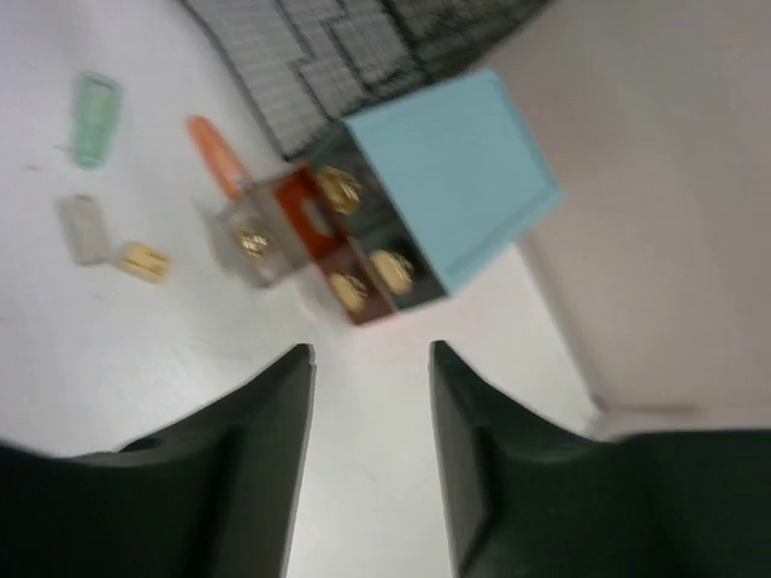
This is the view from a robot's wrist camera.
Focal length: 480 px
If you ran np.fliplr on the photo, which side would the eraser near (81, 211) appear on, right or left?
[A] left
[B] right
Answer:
[B]
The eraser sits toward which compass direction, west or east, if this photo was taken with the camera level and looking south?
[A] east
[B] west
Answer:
[A]
